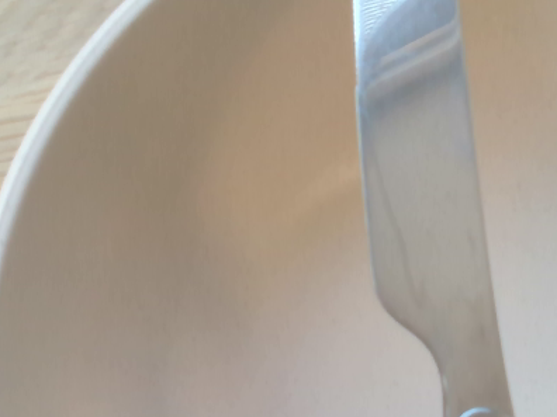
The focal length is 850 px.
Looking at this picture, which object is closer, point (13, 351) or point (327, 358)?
point (13, 351)

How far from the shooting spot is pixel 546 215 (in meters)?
0.226

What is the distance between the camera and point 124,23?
141 millimetres

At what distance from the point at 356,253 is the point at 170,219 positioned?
0.058 meters

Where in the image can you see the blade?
(412, 193)

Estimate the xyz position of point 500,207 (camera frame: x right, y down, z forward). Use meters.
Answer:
(0.058, 0.000, 0.225)

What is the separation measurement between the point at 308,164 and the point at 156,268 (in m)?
0.048

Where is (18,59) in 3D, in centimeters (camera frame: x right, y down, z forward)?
(-7.1, -4.1, 23.9)

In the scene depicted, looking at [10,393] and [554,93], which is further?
[554,93]

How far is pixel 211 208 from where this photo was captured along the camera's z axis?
0.643 ft

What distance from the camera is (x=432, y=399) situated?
218 mm

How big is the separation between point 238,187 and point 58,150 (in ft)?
0.203

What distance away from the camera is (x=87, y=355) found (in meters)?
0.166

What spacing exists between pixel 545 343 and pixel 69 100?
5.59 inches

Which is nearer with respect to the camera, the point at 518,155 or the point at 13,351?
the point at 13,351

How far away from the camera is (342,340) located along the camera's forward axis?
0.721ft

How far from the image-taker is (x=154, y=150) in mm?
172

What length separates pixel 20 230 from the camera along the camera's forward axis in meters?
0.142
